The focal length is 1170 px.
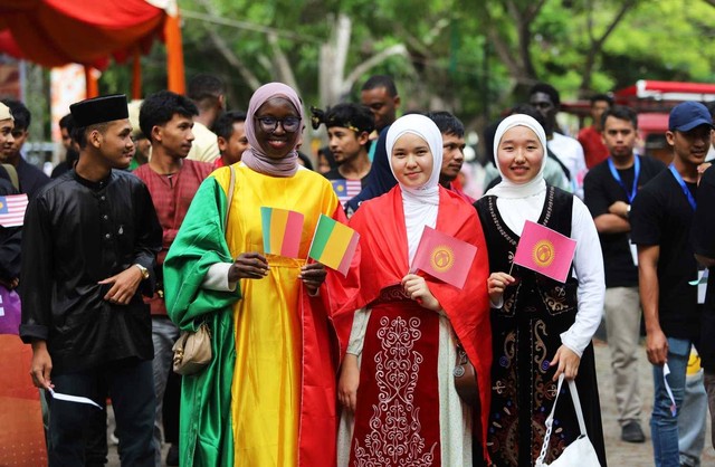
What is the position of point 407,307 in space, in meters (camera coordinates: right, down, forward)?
(0.22, 0.34, 5.28)

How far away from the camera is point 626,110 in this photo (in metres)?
8.58

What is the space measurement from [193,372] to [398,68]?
2704 centimetres

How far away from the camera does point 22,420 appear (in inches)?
245

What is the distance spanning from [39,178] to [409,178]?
115 inches

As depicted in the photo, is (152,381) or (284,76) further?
(284,76)

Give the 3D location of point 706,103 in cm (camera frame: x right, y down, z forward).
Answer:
(210, -78, 704)

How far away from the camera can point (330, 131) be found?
25.2 feet

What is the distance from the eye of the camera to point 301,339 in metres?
5.25

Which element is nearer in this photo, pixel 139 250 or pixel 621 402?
pixel 139 250

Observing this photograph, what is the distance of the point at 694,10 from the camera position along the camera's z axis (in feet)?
89.7

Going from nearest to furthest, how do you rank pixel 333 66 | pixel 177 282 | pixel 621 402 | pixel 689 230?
pixel 177 282 < pixel 689 230 < pixel 621 402 < pixel 333 66

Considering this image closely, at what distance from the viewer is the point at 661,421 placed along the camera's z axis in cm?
650

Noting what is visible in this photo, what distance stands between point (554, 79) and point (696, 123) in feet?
84.6

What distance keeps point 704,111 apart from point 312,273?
249 centimetres

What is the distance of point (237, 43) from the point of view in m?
30.0

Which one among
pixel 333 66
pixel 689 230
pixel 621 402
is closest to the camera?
pixel 689 230

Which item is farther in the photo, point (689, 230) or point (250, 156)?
point (689, 230)

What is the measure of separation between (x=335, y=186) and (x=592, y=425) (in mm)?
2816

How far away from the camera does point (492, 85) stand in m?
33.0

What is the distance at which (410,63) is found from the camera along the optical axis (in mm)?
33156

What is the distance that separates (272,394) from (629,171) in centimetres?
424

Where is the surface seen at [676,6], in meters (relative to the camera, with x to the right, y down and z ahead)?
(7.50, -5.35, 27.52)
